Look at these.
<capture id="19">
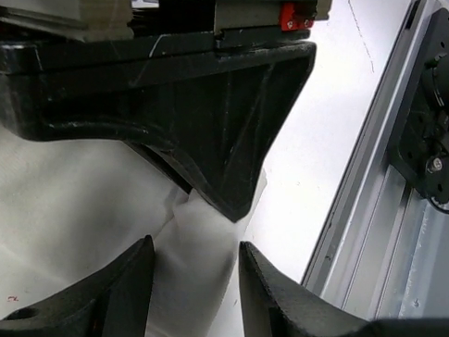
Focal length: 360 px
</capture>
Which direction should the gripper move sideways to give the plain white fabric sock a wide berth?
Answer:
right
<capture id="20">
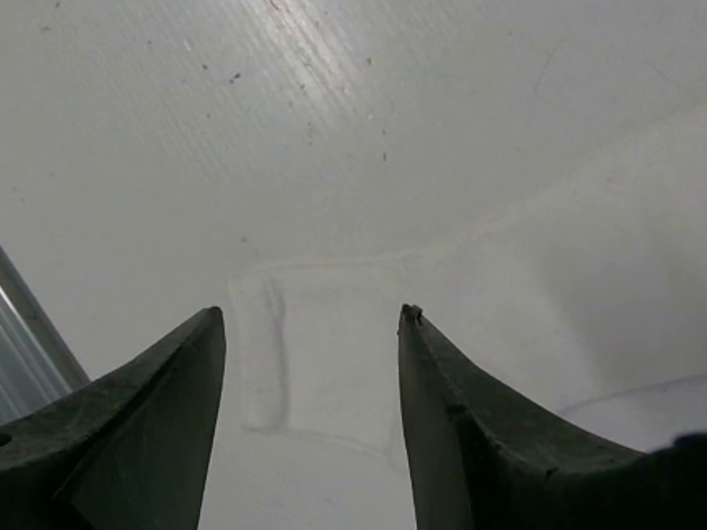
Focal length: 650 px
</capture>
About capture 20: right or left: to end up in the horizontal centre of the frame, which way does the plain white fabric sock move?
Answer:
left
